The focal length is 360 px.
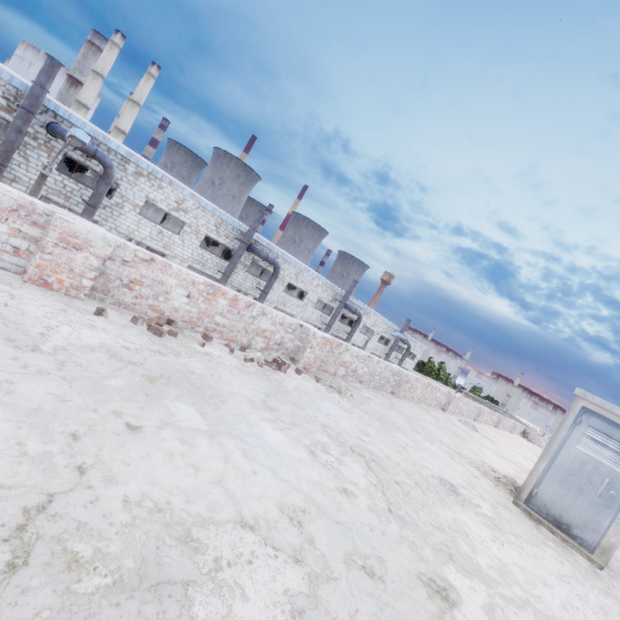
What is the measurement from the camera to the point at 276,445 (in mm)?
3416

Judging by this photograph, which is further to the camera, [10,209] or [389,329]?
[389,329]

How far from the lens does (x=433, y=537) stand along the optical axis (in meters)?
3.36

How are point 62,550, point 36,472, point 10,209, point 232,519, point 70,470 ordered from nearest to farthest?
point 62,550 < point 36,472 < point 70,470 < point 232,519 < point 10,209

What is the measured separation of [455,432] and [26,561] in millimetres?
10635

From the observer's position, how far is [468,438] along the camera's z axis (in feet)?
34.8

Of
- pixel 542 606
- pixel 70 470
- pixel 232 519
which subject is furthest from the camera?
pixel 542 606

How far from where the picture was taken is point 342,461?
3.89 meters

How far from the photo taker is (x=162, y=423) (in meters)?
2.74

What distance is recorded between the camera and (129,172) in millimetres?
21301

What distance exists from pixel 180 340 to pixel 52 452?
2906mm

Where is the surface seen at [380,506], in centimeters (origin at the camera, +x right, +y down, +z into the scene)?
(68, 188, 338)

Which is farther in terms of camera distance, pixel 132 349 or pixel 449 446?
pixel 449 446

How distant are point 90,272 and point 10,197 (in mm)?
996

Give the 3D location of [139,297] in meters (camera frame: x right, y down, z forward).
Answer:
(-2.28, -0.17, 4.84)

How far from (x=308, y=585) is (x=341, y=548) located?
53 centimetres

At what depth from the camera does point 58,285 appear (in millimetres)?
4038

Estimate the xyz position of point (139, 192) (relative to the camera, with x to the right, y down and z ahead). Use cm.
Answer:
(-1037, -713, 2203)

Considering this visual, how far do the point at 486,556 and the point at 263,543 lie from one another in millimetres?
2774

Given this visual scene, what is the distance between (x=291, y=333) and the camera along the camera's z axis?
692 centimetres

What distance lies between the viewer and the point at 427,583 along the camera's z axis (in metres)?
2.60

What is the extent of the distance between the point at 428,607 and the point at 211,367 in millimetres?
3192

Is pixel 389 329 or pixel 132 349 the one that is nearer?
pixel 132 349
